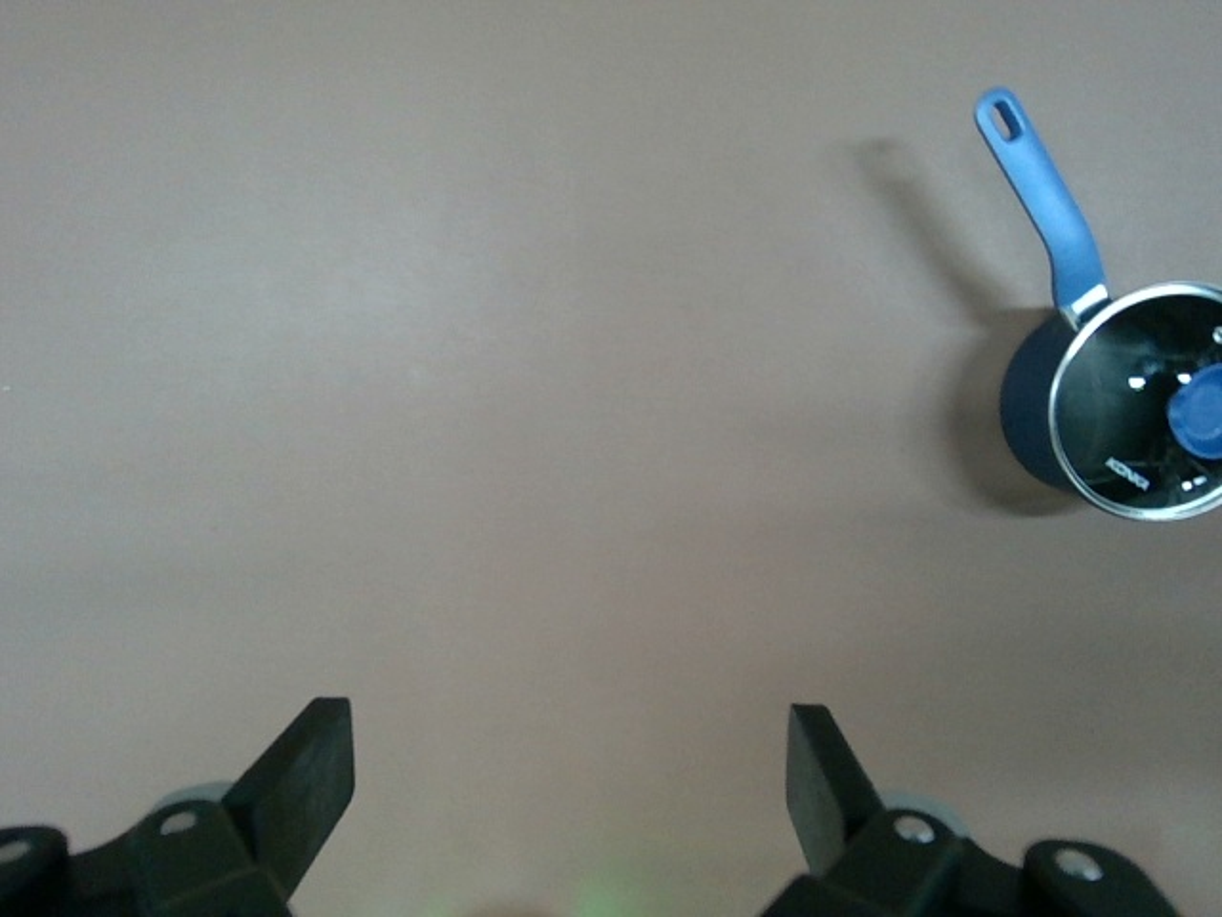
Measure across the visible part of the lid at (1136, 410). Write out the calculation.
Physical size ≈ 16.0 cm
Opposite edges: (1136, 295), (1136, 516)
Size in pixels = 516 - 295 = 221 px
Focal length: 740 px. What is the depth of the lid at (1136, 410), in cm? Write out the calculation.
Depth = focal length × physical size / size in pixels = 740 × 16.0 / 221 = 53.6 cm
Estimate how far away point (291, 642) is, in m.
0.658
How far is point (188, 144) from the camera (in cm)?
59.0
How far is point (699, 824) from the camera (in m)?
0.681
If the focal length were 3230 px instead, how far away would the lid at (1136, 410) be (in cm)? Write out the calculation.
Depth = focal length × physical size / size in pixels = 3230 × 16.0 / 221 = 233.8 cm
